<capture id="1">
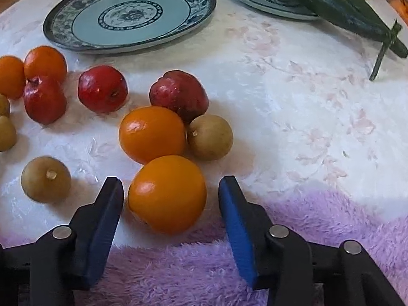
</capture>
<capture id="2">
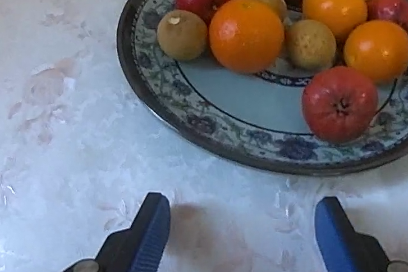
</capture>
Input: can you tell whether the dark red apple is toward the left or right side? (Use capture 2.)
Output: Right.
